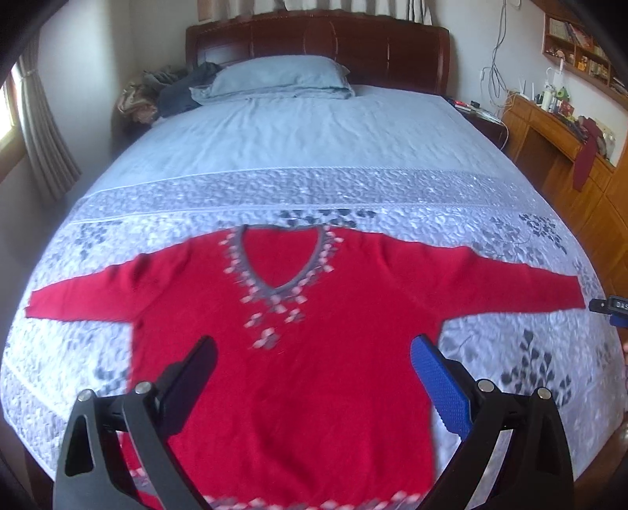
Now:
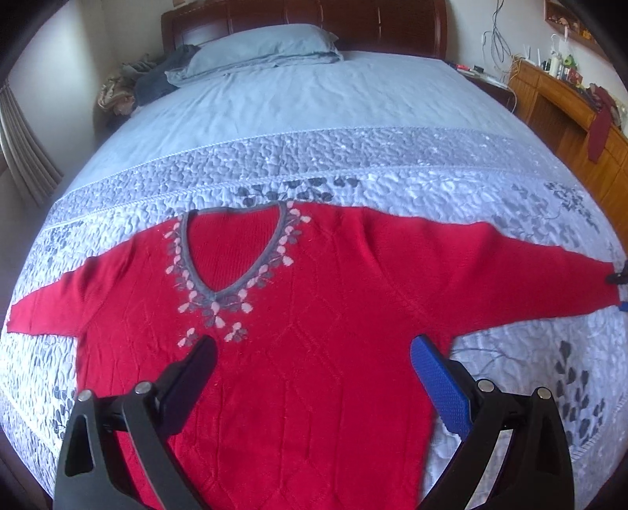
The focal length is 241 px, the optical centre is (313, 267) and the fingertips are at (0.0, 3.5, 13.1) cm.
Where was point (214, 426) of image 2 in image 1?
[279, 382]
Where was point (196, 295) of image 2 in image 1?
[258, 290]
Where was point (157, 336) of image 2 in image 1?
[224, 320]
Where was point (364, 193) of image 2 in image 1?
[379, 223]
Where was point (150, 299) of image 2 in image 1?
[212, 292]
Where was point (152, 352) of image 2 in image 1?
[219, 333]
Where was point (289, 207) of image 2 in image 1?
[326, 230]
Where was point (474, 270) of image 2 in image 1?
[456, 278]
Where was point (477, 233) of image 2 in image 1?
[459, 254]
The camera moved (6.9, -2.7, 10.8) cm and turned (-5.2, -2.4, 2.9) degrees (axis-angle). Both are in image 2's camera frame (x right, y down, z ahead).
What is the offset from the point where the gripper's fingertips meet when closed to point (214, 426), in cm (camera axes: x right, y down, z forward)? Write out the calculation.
Match in image 1: (279, 382)
Lens distortion: too large to triangulate
Depth ≈ 17.1 cm
Right of the camera ≈ -9.0 cm
Down from the camera ≈ 14.5 cm
Offset = (right, down, depth) - fingertips = (-9.0, 14.5, 17.1) - (0.0, 3.5, 13.1) = (-9.0, 11.0, 4.0) cm
Would the fingertips close on that exact spot? no
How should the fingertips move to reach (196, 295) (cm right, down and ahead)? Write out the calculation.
Match in image 1: (258, 290)
Lens distortion: too large to triangulate
Depth ≈ 25.9 cm
Right of the camera ≈ -13.8 cm
Down from the camera ≈ 3.3 cm
Offset = (right, down, depth) - fingertips = (-13.8, 3.3, 25.9) - (0.0, 3.5, 13.1) = (-13.8, -0.2, 12.8) cm
Would the fingertips close on that exact spot? no
